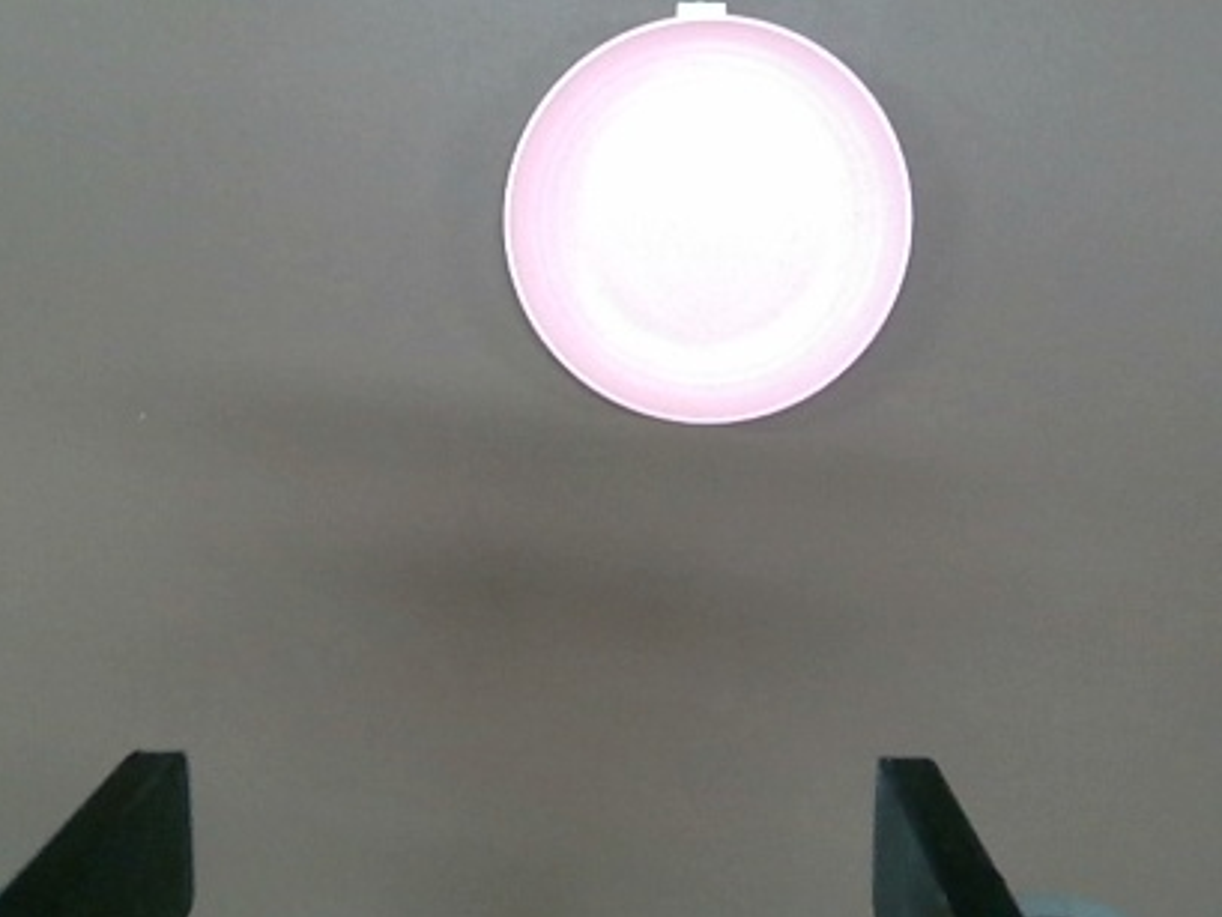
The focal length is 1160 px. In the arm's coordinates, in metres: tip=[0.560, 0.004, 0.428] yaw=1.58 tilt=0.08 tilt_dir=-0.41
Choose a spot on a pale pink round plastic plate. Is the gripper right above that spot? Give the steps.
Pale pink round plastic plate: at (709, 195)
Going straight down, the gripper lands at: (617, 332)
Error right in the image ≈ 0.047 m
Error up in the image ≈ 0.068 m
Image right, in the arm's axes = (cos(yaw), sin(yaw)) = (cos(1.58), sin(1.58)) = (-0.009, 1.000)
Image up, in the arm's axes = (-sin(yaw), cos(yaw)) = (-1.000, -0.009)
Move = error right × image right + error up × image up = 0.047 × (-0.009, 1.000) + 0.068 × (-1.000, -0.009) = (-0.068, 0.046) m
Goal = tip + move = (0.560, 0.004) + (-0.068, 0.046) = (0.492, 0.050) m
Length of the move = √((-0.068)² + 0.046²) = 0.082 m
Lined up (within 0.02 m)? 0.082 ≥ 0.02, so no
